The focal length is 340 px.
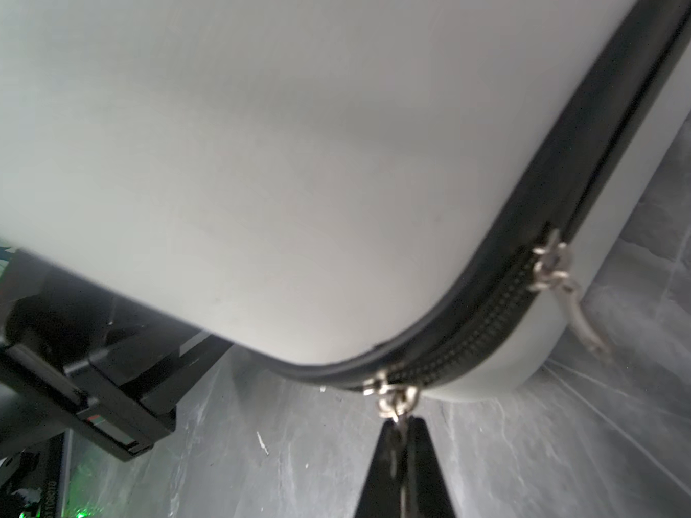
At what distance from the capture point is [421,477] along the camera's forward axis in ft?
0.22

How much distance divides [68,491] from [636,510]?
0.42m

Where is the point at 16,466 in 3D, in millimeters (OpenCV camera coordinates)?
(-287, 172, 371)

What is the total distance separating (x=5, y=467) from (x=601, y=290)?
51.8 cm

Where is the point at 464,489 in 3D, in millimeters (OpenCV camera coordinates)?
(56, 100, 158)

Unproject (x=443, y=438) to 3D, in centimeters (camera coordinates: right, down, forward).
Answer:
(5.1, 8.5, 17.3)

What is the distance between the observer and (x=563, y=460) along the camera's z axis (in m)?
0.14

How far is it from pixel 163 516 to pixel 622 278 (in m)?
0.32

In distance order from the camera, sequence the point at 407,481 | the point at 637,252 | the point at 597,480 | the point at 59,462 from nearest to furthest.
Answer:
the point at 407,481 → the point at 597,480 → the point at 637,252 → the point at 59,462

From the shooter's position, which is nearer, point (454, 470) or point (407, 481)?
point (407, 481)

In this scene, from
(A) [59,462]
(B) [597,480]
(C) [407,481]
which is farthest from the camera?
(A) [59,462]

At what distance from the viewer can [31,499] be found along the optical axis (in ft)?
1.11

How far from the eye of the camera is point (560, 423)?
0.14m

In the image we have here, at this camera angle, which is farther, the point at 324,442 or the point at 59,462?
the point at 59,462

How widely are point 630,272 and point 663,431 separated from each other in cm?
6.8

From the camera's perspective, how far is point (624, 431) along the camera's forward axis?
13.0cm

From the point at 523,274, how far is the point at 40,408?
0.707ft

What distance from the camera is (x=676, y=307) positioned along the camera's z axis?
135 millimetres

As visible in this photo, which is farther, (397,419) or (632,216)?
(632,216)

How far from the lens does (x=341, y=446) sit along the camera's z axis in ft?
0.67

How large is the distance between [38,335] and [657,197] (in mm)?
312

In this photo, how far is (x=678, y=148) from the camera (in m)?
0.16

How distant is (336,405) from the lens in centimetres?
22.0
